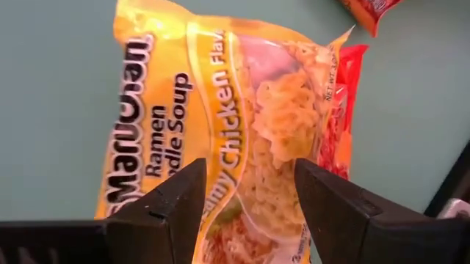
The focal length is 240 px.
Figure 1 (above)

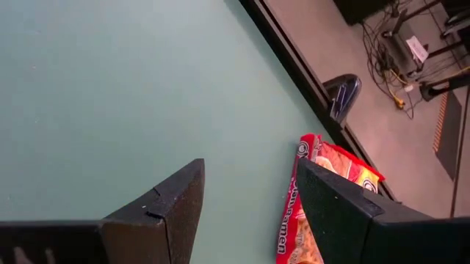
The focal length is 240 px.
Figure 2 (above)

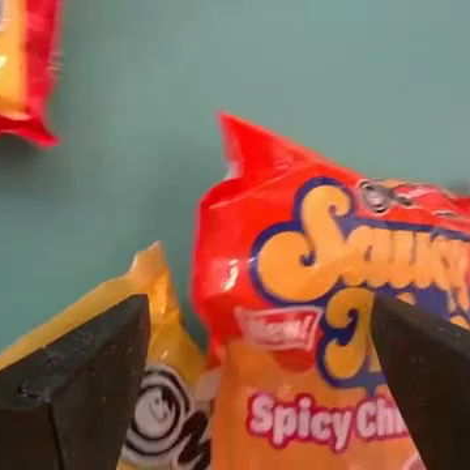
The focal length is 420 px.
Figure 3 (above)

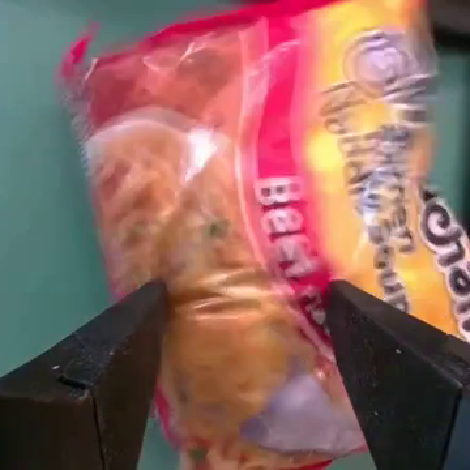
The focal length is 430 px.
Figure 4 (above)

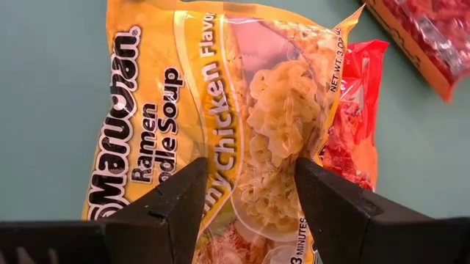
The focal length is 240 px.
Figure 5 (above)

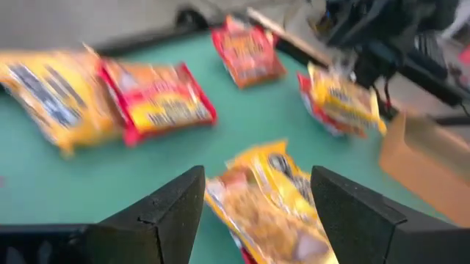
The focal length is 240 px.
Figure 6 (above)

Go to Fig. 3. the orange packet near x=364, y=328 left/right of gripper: right
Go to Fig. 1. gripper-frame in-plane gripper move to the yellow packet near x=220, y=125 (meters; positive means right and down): -0.017, -0.020
